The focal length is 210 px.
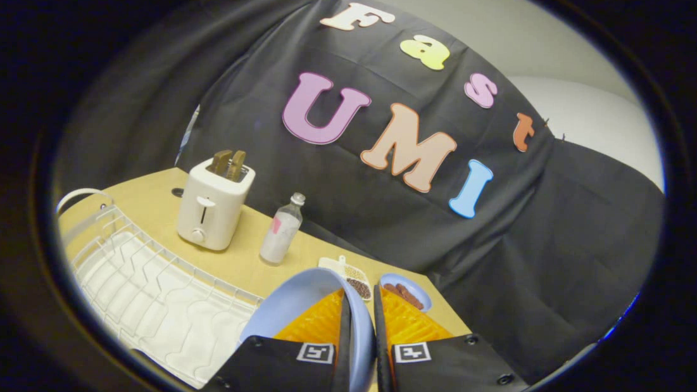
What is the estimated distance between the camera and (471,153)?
86.7cm

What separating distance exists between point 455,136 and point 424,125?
0.172 meters

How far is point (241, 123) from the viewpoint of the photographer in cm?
73.9

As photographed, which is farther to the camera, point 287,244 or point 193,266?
point 287,244

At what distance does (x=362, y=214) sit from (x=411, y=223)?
0.232 m

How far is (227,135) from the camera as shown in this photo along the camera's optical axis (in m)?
0.742

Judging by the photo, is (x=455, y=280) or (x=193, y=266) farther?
(x=455, y=280)

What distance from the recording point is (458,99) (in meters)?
0.810

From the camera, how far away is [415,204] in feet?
2.866

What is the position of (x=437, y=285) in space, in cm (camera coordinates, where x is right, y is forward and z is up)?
(46.2, 91.7, -53.8)

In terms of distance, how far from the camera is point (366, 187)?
0.840 m

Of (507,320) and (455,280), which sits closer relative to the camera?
(507,320)

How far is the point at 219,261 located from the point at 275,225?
162 mm

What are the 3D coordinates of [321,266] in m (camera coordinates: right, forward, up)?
(-0.074, 0.527, -0.216)

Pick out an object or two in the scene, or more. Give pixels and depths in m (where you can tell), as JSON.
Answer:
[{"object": "light blue plate", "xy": [301, 300]}, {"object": "small blue bowl", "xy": [411, 287], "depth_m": 0.618}, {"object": "small clear bottle", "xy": [280, 230]}, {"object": "white toaster", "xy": [213, 205], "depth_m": 0.330}, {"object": "white wire dish rack", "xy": [146, 287]}, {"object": "wooden table", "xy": [152, 199]}]

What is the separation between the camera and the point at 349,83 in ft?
2.471

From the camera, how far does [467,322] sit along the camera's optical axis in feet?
2.658

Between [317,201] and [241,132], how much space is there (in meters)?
0.472
